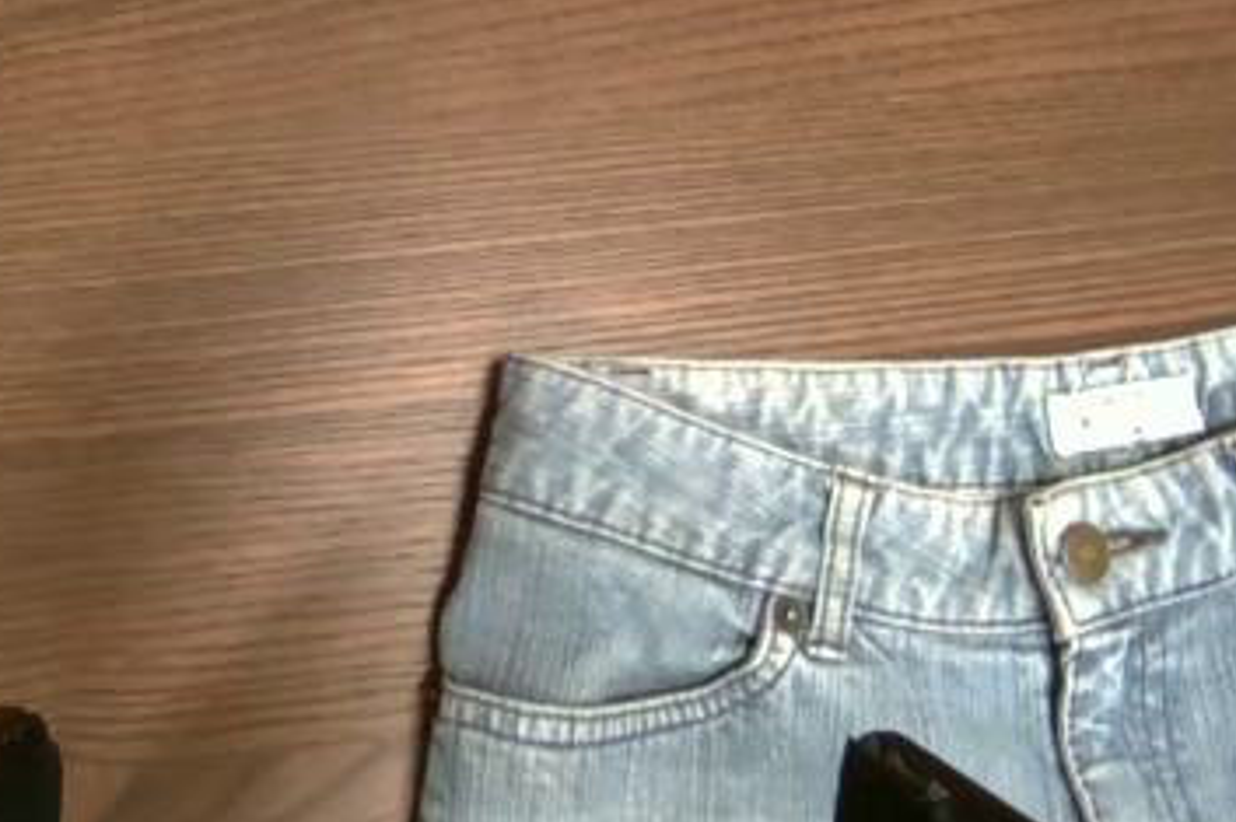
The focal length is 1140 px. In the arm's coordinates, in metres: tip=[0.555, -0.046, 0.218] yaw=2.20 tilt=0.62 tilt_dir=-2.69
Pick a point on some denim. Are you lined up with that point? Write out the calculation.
Denim: pixel (768, 578)
Where the gripper would land if lowered straight down: (353, 611)
Gap right in the image ≈ 0.119 m
Gap up in the image ≈ 0.010 m
Image right, in the arm's axes = (cos(yaw), sin(yaw)) = (cos(2.20), sin(2.20)) = (-0.589, 0.808)
Image up, in the arm's axes = (-sin(yaw), cos(yaw)) = (-0.808, -0.589)
Move = gap right * image right + gap up * image up = 0.119 * (-0.589, 0.808) + 0.010 * (-0.808, -0.589) = (-0.078, 0.090) m
Goal = tip + move = (0.555, -0.046) + (-0.078, 0.090) = (0.477, 0.044) m
Distance to move = sqrt((-0.078)^2 + 0.090^2) = 0.119 m
Lined up (within 0.02 m)? 0.119 >= 0.02, so no
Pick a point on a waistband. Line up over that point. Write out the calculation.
Waistband: pixel (852, 484)
Where the gripper would land if lowered straight down: (353, 611)
Gap right in the image ≈ 0.144 m
Gap up in the image ≈ 0.037 m
Image right, in the arm's axes = (cos(yaw), sin(yaw)) = (cos(2.20), sin(2.20)) = (-0.589, 0.808)
Image up, in the arm's axes = (-sin(yaw), cos(yaw)) = (-0.808, -0.589)
Move = gap right * image right + gap up * image up = 0.144 * (-0.589, 0.808) + 0.037 * (-0.808, -0.589) = (-0.115, 0.095) m
Goal = tip + move = (0.555, -0.046) + (-0.115, 0.095) = (0.440, 0.049) m
Distance to move = sqrt((-0.115)^2 + 0.095^2) = 0.149 m
Lined up already (within 0.02 m)? 0.149 >= 0.02, so no
